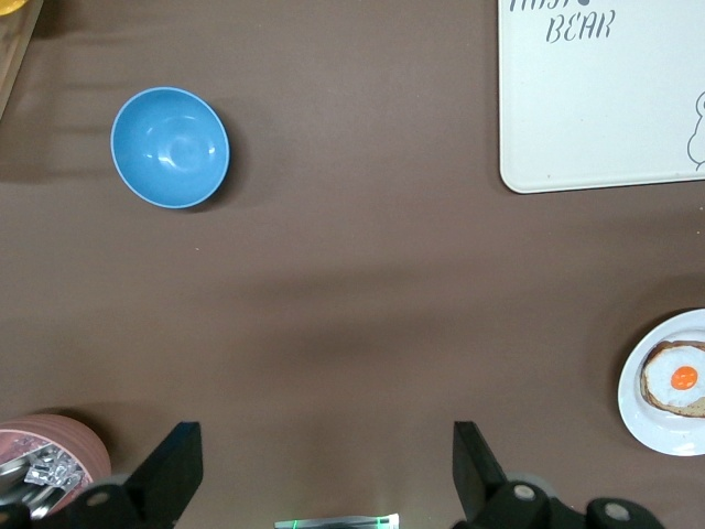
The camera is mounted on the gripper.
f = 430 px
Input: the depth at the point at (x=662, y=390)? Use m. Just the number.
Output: 0.596
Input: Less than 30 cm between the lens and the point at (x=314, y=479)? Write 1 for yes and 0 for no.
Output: 0
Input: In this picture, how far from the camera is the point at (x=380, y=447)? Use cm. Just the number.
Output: 63.1
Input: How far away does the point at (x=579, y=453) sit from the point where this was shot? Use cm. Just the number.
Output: 63.9
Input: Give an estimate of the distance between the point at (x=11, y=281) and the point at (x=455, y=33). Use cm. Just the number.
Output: 65.8
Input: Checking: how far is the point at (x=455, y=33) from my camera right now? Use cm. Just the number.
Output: 51.3
